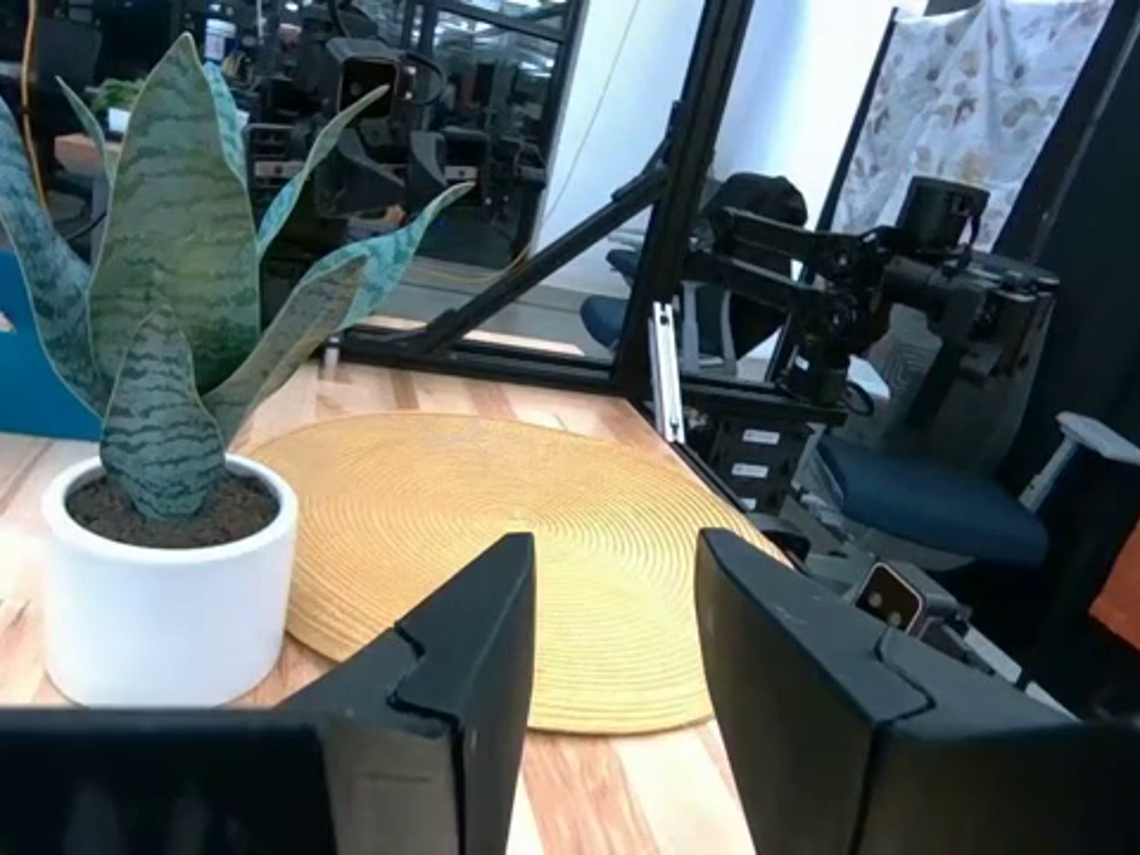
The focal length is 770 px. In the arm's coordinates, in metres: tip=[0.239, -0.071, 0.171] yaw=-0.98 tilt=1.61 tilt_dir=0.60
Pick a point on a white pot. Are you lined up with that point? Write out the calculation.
White pot: at (162, 616)
Spot straight below the gripper: below the image
Offset right in the image ≈ -0.130 m
Offset up in the image ≈ 0.150 m
Image right, in the arm's axes = (cos(yaw), sin(yaw)) = (cos(-0.98), sin(-0.98)) = (0.557, -0.830)
Image up, in the arm's axes = (-sin(yaw), cos(yaw)) = (0.830, 0.557)
Move = offset right × image right + offset up × image up = -0.130 × (0.557, -0.830) + 0.150 × (0.830, 0.557) = (0.052, 0.191) m
Target = tip + move = (0.239, -0.071) + (0.052, 0.191) = (0.291, 0.120) m
Length of the move = √(0.052² + 0.191²) = 0.198 m
Lined up (within 0.02 m)? 0.198 ≥ 0.02, so no
